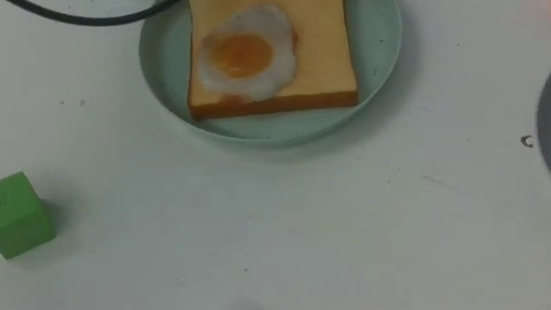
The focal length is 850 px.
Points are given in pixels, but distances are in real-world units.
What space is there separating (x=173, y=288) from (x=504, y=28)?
29.7 centimetres

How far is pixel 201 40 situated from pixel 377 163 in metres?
0.15

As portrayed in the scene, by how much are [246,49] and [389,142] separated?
0.385 feet

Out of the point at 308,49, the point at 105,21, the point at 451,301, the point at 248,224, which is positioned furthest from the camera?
the point at 105,21

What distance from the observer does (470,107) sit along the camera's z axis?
57.1 centimetres

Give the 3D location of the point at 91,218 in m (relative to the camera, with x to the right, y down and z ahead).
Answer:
(-0.121, 0.042, 0.549)

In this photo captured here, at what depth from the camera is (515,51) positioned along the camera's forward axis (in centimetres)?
59.5

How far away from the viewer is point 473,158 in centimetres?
54.9

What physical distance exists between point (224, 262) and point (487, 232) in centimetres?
16.2

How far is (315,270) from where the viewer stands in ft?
1.69

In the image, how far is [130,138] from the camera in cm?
58.3

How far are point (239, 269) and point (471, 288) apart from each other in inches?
5.44

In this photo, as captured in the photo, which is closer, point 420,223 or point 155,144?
point 420,223

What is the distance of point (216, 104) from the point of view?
567 mm

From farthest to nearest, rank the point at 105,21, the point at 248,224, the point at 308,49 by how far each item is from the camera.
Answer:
the point at 105,21 > the point at 308,49 > the point at 248,224

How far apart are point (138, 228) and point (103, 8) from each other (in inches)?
7.95

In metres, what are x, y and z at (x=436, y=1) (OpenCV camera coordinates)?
(0.118, -0.112, 0.629)

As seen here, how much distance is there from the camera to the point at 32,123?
59.9cm

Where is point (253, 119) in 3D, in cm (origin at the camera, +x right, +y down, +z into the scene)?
(-1.5, -2.5, 57.8)

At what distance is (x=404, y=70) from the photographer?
0.59 metres

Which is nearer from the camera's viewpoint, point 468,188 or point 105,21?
point 468,188

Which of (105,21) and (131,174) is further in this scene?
(105,21)

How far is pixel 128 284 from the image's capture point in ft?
1.70
